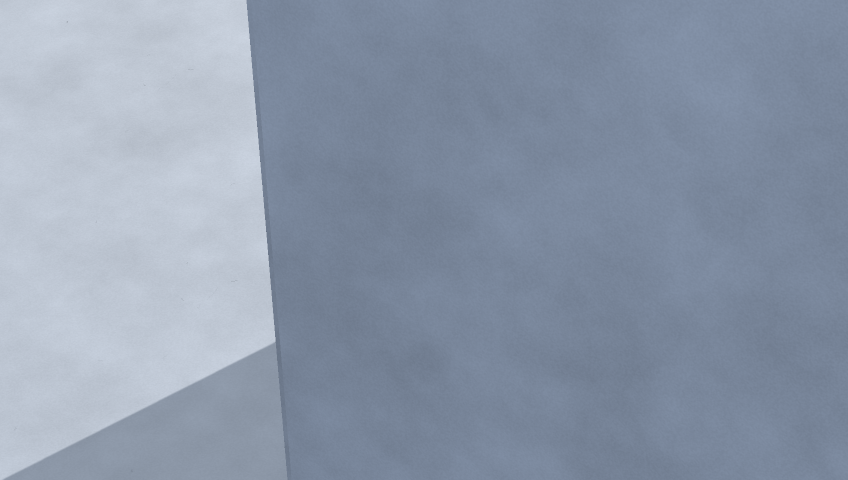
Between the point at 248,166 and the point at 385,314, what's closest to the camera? the point at 385,314
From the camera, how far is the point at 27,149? 1213 millimeters
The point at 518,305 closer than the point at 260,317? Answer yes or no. yes
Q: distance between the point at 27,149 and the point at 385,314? 371 millimeters
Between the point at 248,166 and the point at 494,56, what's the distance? 410 millimeters
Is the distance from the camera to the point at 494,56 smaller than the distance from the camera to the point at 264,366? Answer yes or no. yes
